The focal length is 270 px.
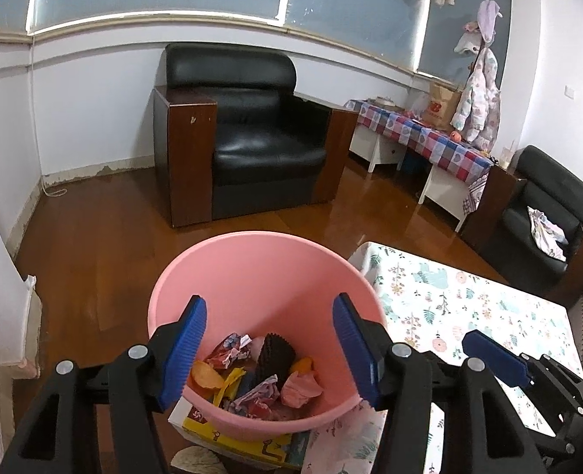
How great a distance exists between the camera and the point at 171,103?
79.4 cm

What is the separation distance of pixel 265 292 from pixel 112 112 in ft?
5.08

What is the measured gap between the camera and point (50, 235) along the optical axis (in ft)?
2.84

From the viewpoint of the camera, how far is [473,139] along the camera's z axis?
5.269 ft

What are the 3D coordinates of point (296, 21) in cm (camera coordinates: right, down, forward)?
(6.8, -145.5, 138.6)

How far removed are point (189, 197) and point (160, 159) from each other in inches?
10.94

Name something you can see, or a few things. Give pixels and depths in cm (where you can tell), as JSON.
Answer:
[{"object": "floral cloth", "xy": [469, 306], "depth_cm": 32.8}, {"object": "yellow box", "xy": [230, 437]}, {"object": "black armchair", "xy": [251, 132], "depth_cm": 123.5}, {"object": "checked-cloth side table", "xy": [425, 136], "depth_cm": 158.1}, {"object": "pink plastic bin", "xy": [260, 271], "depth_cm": 33.6}, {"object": "dark ridged paper cup", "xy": [276, 353], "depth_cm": 35.6}]

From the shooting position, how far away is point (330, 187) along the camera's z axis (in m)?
1.43

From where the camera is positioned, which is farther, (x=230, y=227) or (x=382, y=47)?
(x=382, y=47)

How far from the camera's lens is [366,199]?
1.68 meters

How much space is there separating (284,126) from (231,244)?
1.29 metres

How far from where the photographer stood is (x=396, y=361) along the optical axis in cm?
7.6

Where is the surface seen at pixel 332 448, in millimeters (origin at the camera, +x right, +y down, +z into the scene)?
(42, 196, 190)

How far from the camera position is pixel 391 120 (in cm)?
176.7

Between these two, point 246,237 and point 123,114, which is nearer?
point 246,237

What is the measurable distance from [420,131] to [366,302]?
1747mm

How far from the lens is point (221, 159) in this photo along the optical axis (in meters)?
0.99

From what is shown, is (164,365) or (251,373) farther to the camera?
(251,373)
